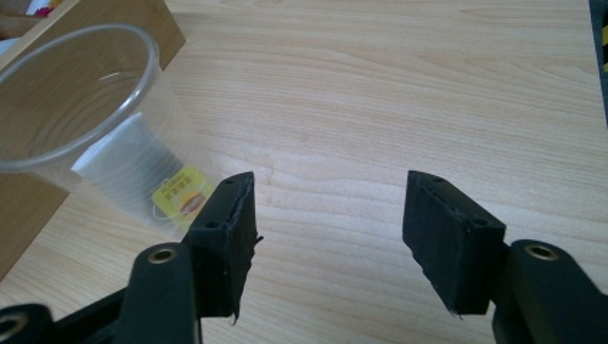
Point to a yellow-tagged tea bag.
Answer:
(178, 197)

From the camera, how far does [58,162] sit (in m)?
0.09

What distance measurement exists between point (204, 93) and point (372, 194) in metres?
0.15

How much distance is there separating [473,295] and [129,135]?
0.11 metres

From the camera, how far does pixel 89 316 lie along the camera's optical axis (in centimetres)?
6.0

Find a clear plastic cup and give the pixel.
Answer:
(92, 122)

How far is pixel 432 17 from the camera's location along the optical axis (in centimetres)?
24.0

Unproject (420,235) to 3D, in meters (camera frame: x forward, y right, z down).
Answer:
(0.091, 0.034, 0.019)

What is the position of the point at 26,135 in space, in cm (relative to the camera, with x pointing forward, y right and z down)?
(12.6, -11.3, -1.5)

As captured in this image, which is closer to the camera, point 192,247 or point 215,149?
point 192,247

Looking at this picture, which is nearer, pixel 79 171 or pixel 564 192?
pixel 79 171

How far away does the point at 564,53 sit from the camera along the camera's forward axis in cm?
19.9

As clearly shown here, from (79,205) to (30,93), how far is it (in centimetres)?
9.8

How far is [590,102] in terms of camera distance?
6.99 inches

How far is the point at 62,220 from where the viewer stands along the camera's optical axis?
0.651 ft

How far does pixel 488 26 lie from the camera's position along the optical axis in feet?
0.74

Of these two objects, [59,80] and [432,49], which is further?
[432,49]

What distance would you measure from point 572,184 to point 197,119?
22.8 cm

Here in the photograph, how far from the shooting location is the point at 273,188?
0.18 meters
